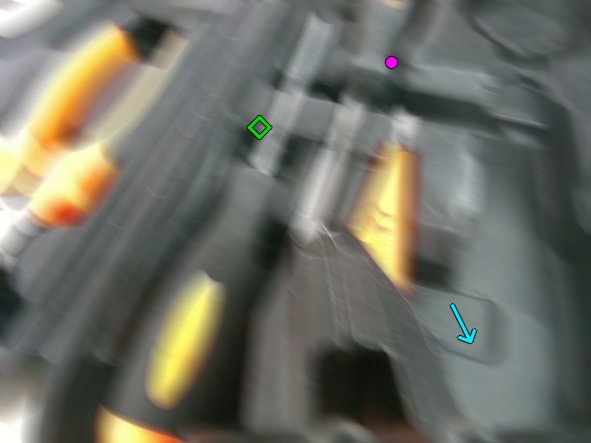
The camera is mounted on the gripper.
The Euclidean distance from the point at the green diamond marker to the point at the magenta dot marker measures 5.9 cm.
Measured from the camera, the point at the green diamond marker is 12.7 cm away.
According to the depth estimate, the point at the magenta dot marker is 14.1 cm from the camera.
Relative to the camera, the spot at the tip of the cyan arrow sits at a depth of 10.2 cm.
